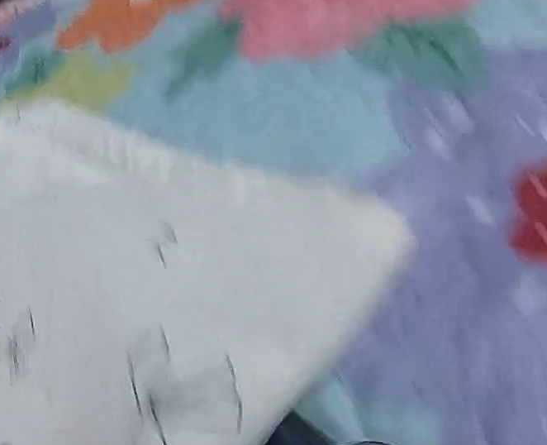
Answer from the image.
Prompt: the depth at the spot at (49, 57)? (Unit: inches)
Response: 16.3 in

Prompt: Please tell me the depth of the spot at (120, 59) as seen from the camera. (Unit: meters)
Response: 0.347 m

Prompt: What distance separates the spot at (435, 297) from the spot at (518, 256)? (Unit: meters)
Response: 0.024 m

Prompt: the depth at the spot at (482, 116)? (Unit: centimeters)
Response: 18.1 cm

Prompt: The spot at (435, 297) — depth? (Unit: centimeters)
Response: 14.9 cm

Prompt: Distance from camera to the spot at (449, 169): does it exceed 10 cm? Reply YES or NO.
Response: YES

